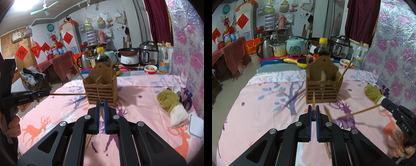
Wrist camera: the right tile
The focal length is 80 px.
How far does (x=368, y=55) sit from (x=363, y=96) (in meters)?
0.46

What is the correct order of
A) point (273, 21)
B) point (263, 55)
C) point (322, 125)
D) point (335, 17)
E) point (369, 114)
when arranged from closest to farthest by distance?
point (322, 125) < point (369, 114) < point (263, 55) < point (273, 21) < point (335, 17)

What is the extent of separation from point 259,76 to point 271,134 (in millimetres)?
559

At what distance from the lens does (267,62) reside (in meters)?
0.80

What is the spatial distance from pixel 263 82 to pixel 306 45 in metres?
0.64

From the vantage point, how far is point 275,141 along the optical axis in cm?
4.9

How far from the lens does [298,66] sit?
69.3 cm

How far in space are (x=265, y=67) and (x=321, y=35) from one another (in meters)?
1.85

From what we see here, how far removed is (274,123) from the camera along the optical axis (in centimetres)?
25.8

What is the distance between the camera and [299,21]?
1760mm

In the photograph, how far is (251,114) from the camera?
10.37 inches

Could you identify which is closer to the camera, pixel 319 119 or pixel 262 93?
pixel 319 119

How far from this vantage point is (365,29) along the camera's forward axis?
23.78 inches

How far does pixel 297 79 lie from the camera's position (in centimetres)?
50.4

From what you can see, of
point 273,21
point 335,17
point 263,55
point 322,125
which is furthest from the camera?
point 335,17

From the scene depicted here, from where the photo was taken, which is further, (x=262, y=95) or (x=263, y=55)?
(x=263, y=55)

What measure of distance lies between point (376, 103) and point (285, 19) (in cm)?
217.3

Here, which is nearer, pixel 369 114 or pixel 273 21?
pixel 369 114

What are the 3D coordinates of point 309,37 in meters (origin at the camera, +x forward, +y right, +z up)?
(2.012, -0.128, 1.245)

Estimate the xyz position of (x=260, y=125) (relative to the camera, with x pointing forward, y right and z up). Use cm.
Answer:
(23.6, -20.2, -15.8)

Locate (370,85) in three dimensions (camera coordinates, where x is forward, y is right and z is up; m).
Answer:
(0.432, 0.352, -0.012)

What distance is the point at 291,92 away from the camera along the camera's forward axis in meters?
0.40

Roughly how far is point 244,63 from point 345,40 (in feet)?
6.91
